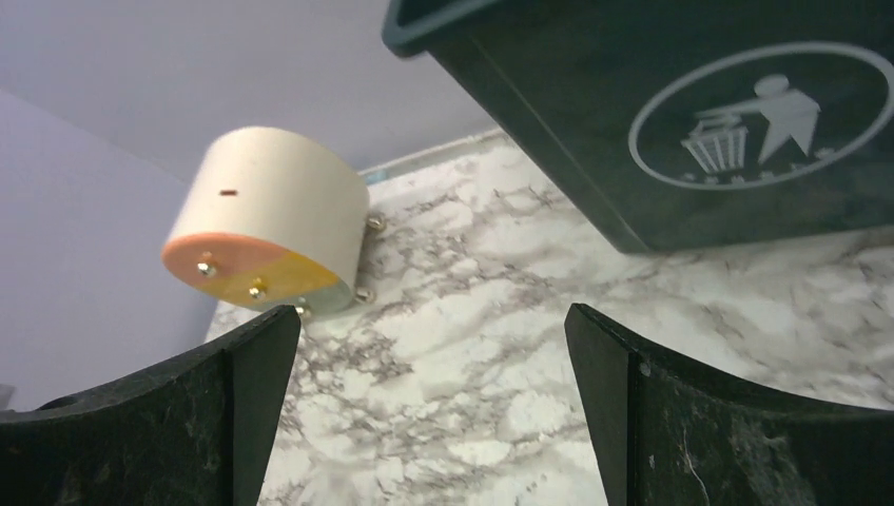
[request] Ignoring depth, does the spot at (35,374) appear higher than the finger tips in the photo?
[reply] no
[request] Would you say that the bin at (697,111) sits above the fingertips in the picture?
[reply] yes
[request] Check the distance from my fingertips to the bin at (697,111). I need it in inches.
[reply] 8.2 inches
